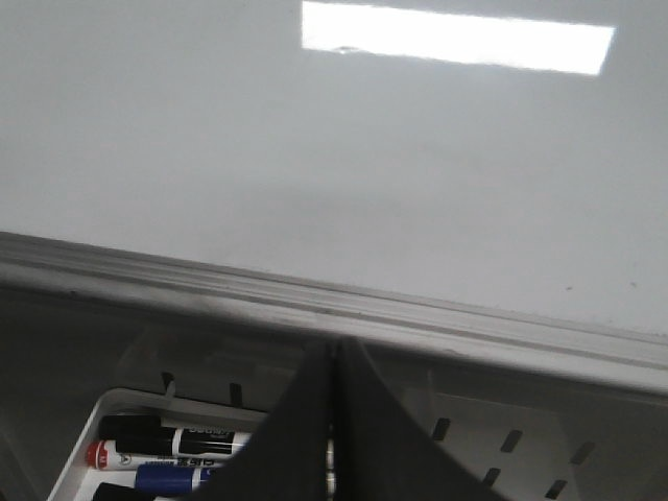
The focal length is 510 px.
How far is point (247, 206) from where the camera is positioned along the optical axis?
208mm

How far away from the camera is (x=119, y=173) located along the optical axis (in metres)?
0.211

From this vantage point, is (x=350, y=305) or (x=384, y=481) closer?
(x=384, y=481)

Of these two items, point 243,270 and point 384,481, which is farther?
point 243,270

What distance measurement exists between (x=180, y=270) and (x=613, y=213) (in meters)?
0.173

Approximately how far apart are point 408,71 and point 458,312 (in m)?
0.103

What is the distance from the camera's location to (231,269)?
205 mm

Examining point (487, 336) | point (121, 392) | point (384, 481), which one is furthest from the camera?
point (121, 392)

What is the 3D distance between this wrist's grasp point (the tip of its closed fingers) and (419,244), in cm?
9.7

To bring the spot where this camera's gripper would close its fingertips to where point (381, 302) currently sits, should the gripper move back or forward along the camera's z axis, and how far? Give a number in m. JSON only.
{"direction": "forward", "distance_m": 0.085}

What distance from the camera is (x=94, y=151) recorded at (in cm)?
21.3

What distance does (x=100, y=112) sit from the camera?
8.34 inches

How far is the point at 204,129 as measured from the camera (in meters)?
0.209

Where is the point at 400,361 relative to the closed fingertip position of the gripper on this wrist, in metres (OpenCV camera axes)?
(0.025, 0.018, 0.093)

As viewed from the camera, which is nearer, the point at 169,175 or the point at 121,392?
the point at 169,175

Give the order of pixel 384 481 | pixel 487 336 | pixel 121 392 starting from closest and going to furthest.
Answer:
pixel 384 481 → pixel 487 336 → pixel 121 392

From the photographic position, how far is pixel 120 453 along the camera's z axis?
0.300 meters

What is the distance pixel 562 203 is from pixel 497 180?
27 millimetres

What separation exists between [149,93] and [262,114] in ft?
0.155

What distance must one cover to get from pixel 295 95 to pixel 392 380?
131 millimetres

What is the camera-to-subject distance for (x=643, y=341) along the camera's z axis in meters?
0.195

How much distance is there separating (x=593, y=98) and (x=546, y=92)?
1.9cm

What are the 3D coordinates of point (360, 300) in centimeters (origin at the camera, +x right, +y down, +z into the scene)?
(0.9, 2.4, 20.2)

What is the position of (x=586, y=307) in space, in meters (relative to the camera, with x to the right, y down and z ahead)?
(0.096, 0.026, 0.199)

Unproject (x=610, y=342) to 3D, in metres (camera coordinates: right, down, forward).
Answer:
(0.103, 0.039, 0.196)

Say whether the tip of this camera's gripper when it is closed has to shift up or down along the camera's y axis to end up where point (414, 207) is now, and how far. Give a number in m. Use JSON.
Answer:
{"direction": "up", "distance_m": 0.045}

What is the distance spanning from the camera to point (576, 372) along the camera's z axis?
0.660ft
